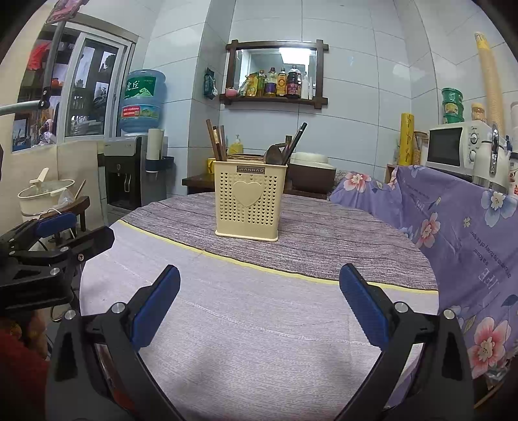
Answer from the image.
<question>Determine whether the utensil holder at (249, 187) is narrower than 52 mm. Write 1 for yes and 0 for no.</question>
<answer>0</answer>
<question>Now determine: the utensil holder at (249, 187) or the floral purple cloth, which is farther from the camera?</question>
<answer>the floral purple cloth</answer>
